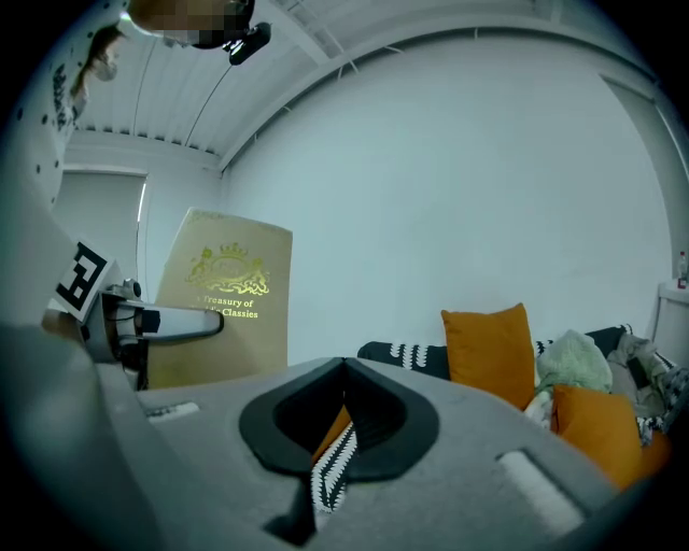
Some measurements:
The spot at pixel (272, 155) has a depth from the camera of 1224 millimeters.
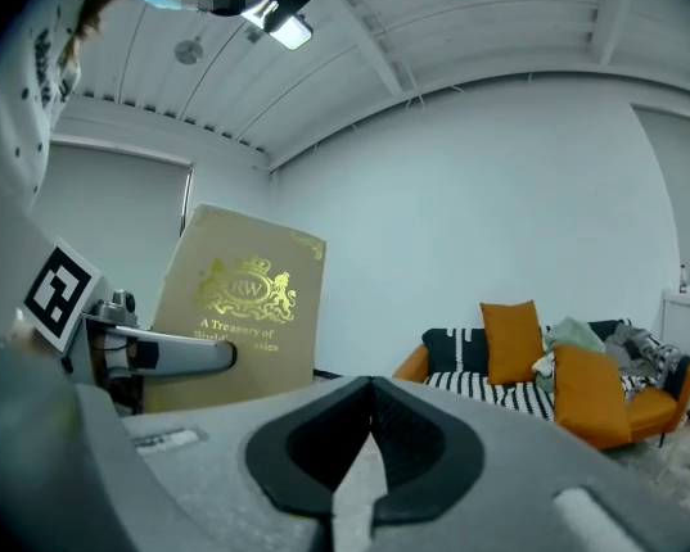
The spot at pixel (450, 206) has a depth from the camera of 1264 millimeters.
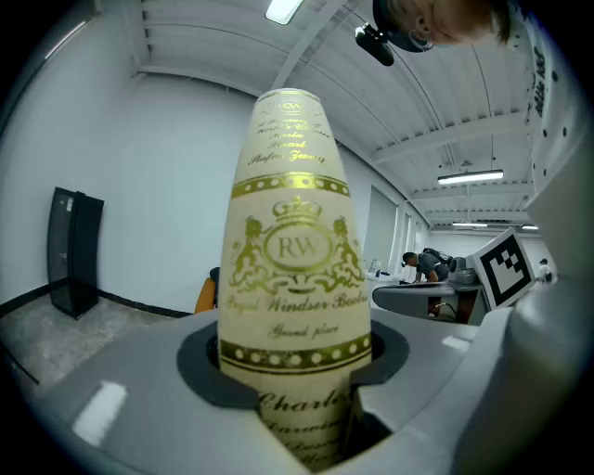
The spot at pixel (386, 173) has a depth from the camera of 2317 millimeters.
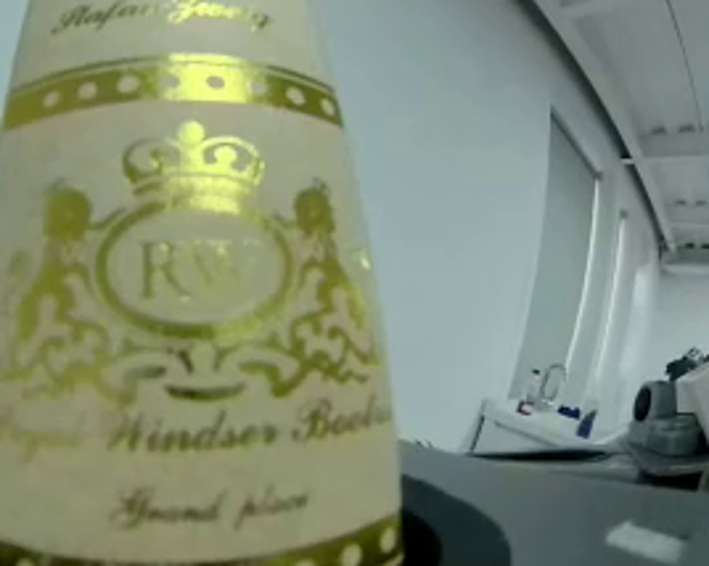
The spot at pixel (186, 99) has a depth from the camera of 58 millimeters.
